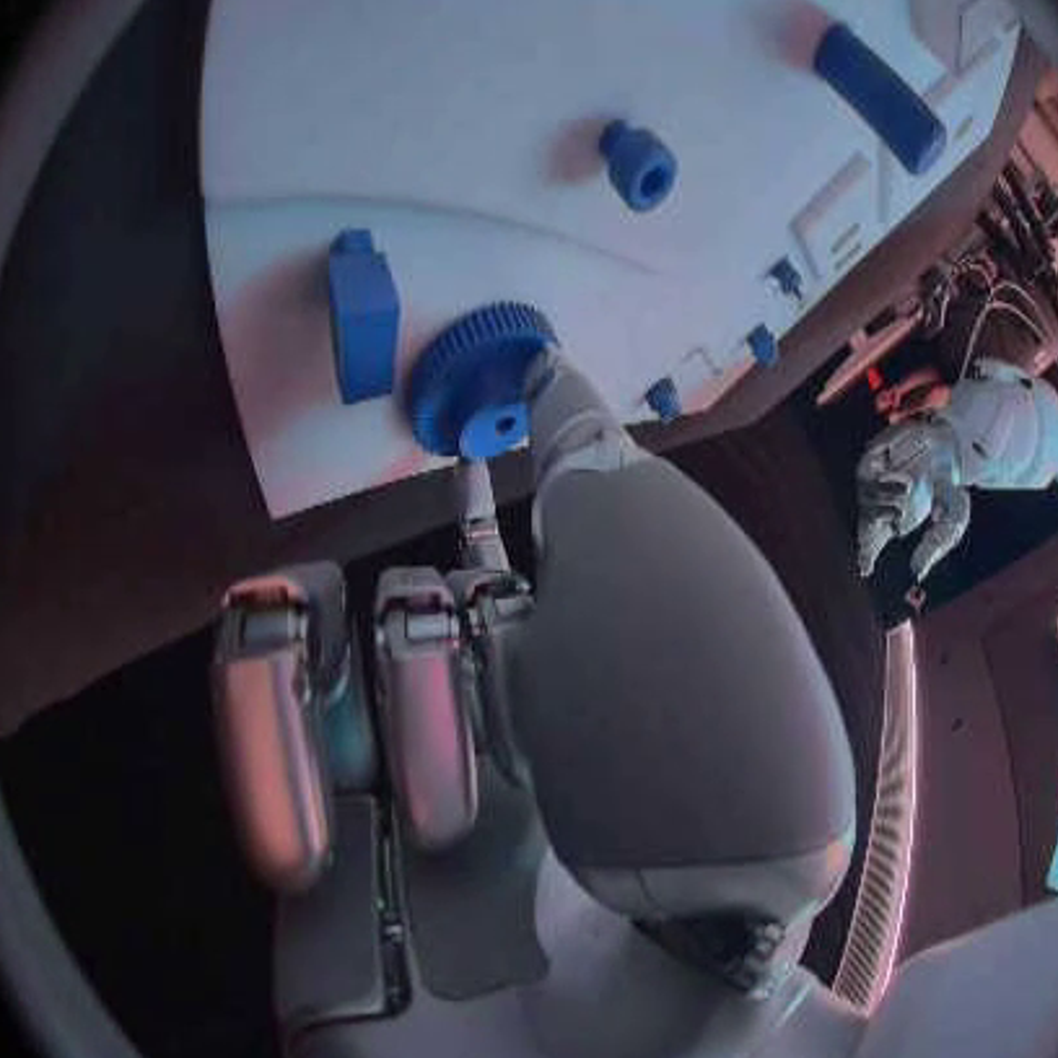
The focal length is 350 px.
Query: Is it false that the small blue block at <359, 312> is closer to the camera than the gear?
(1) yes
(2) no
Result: 2
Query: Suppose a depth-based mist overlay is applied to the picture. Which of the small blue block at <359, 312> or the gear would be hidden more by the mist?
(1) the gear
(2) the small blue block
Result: 1
